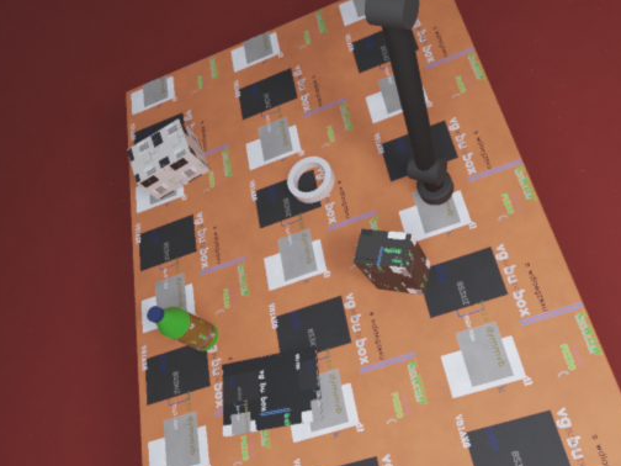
Tell me the distance from the viewpoint to the box at (168, 160). Measure in cm. about 140.7 cm
From the camera, how far is the bottle at (184, 327) in cm? about 117.5 cm
At what distance from the camera does the book at (271, 391) appear in cm? about 118.4 cm
what is the distance from camera to point (567, 40) minus the distance to point (507, 255)
Measure in cm. about 81.2 cm
how far apart the bottle at (184, 327) and the box at (168, 160)
Measure in cm. about 42.7 cm
What depth does the camera see point (184, 115) at in cm? about 157.4 cm
Work out how far point (146, 169) is from the camera's viewpoint. Measure in cm. about 142.2 cm
Depth comparison between point (414, 242) and point (408, 22): which is farther? point (414, 242)
